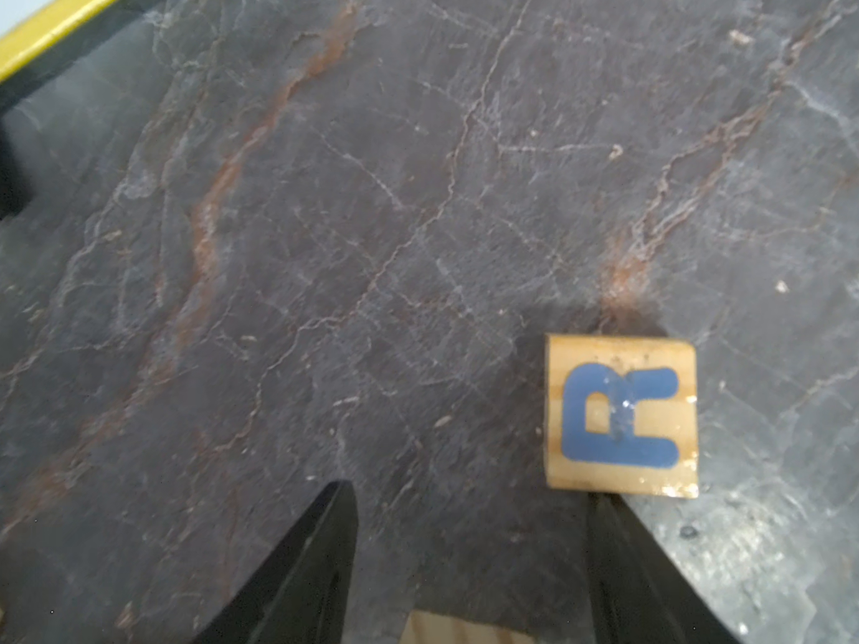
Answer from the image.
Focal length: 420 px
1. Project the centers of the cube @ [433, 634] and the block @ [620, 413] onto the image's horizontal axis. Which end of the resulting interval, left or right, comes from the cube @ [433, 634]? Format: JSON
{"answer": "left"}
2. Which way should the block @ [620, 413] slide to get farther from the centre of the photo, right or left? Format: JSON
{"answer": "right"}
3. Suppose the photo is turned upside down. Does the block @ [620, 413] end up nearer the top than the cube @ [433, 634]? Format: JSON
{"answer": "no"}
